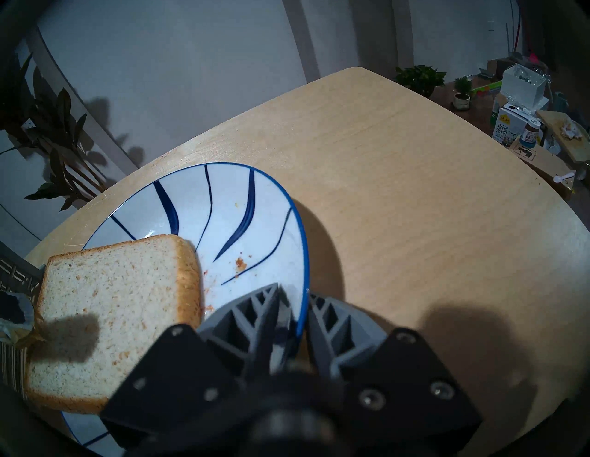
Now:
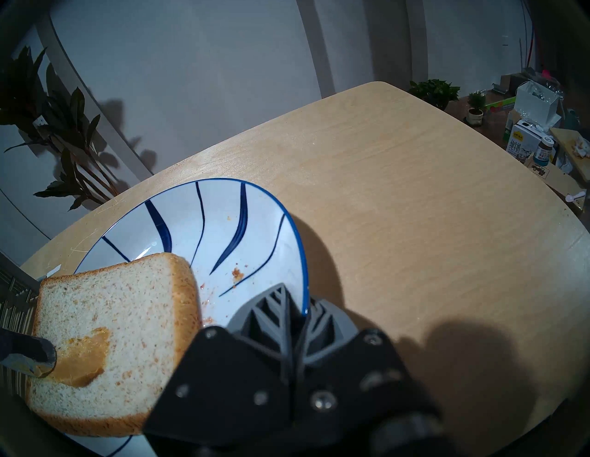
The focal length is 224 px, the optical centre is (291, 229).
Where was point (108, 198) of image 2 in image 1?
[97, 195]
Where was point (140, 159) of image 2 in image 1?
[127, 155]
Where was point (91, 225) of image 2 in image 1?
[82, 220]
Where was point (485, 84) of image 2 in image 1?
[471, 69]
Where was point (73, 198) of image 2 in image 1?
[63, 199]
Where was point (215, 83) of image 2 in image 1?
[200, 76]
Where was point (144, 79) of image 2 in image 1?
[129, 75]
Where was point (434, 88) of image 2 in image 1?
[420, 74]
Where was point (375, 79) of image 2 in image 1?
[357, 65]
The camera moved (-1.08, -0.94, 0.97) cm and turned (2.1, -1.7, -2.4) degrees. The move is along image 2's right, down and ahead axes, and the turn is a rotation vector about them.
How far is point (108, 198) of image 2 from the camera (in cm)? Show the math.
In image 1: (97, 195)
Lens distortion: too large to triangulate
Estimated depth ≈ 129.2 cm
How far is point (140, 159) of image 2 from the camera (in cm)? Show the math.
In image 1: (127, 155)
Lens distortion: too large to triangulate
Estimated depth ≈ 146.8 cm
